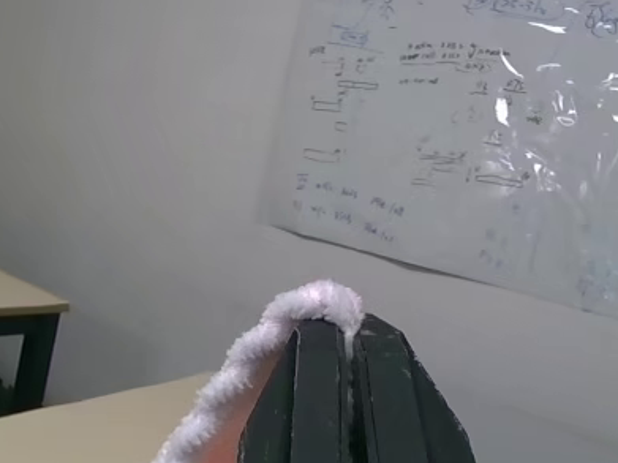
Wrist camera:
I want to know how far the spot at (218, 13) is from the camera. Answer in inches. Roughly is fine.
Maybe 58in.
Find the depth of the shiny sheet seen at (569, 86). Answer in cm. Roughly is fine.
I'd estimate 117cm.
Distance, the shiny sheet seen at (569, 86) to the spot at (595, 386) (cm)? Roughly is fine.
Close to 54cm.
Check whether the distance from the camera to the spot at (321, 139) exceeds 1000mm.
Yes
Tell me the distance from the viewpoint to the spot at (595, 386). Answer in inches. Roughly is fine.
I'd say 43in.
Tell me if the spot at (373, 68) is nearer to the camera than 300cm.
Yes
